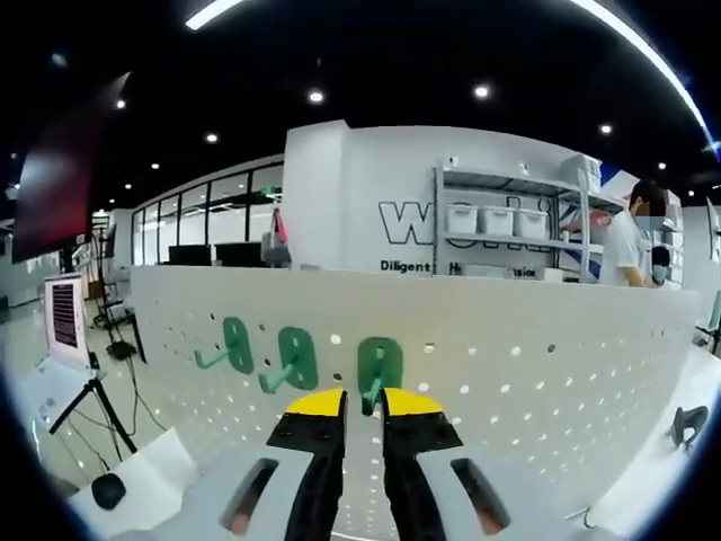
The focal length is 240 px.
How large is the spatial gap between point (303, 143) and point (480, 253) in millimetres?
2268

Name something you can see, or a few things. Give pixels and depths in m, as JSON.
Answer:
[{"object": "green hook", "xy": [380, 367], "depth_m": 0.128}, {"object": "white pegboard", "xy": [541, 372], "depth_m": 0.106}]

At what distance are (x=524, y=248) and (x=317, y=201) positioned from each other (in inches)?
89.42

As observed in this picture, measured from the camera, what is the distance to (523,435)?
0.370 feet

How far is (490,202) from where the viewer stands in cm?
218.6

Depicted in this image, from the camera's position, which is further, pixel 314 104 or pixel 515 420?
pixel 314 104

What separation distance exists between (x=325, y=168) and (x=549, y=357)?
2574 millimetres

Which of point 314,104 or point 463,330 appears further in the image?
point 314,104

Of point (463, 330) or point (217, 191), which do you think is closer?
point (463, 330)

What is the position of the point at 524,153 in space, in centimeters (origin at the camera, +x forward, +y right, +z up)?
(201.8, 185.5, 145.2)

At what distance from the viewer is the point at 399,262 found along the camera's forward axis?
8.267 feet

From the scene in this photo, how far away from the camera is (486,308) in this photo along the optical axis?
0.110m

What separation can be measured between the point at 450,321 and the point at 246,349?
13.5cm

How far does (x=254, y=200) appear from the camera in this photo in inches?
130.44

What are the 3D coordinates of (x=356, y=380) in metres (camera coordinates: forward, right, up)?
(0.133, -0.005, -0.060)

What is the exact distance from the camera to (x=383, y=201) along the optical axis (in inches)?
97.25

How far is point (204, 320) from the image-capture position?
15.7 centimetres

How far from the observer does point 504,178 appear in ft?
5.492
